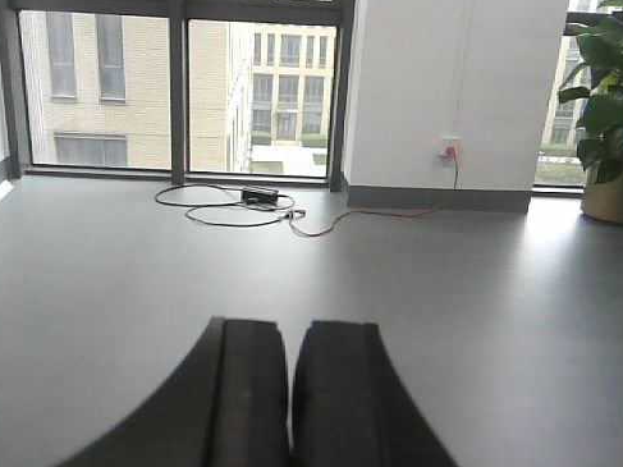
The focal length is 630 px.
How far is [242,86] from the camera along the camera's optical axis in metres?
3.12

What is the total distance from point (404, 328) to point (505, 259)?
752 millimetres

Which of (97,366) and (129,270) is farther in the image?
(129,270)

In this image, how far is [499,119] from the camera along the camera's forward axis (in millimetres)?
2921

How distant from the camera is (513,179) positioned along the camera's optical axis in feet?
9.90

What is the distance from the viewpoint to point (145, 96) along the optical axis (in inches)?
122.72

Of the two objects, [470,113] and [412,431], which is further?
[470,113]

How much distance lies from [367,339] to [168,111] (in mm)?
3177

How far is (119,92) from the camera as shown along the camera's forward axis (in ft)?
10.20

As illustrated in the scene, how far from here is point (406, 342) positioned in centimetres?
187.6

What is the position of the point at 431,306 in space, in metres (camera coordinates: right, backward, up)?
(0.392, -2.101, -0.239)

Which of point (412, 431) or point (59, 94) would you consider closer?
point (412, 431)

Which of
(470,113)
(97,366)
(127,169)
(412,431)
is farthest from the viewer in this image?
(127,169)

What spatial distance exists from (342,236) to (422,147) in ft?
2.07

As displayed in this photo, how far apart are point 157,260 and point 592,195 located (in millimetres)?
2020

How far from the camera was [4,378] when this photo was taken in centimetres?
157.8

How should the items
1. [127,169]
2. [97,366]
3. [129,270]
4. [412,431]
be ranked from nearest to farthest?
[412,431] → [97,366] → [129,270] → [127,169]

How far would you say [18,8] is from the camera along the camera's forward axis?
2955 mm

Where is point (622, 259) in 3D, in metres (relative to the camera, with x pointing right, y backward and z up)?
(1.225, -2.596, -0.101)

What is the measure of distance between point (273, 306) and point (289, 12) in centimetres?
161.2

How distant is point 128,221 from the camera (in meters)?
2.63

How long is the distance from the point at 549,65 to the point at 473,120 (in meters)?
0.39

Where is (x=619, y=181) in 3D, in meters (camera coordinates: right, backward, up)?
(1.368, -2.918, 0.235)
